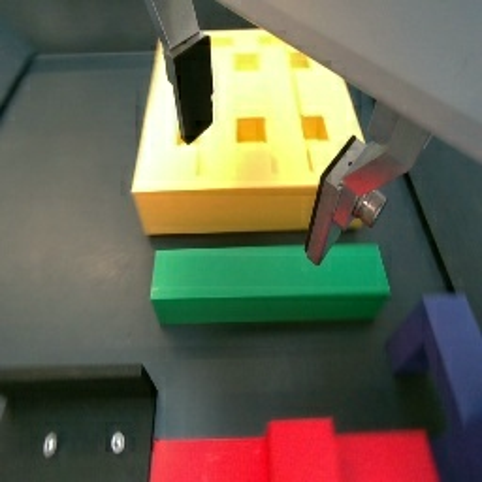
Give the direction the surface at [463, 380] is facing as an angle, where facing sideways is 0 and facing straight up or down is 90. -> 90°
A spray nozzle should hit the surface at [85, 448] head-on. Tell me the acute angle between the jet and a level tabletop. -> 89°
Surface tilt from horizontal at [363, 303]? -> 88°
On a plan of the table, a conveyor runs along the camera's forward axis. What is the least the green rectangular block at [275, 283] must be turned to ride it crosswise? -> 2°
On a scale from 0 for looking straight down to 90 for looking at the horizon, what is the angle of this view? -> 36°
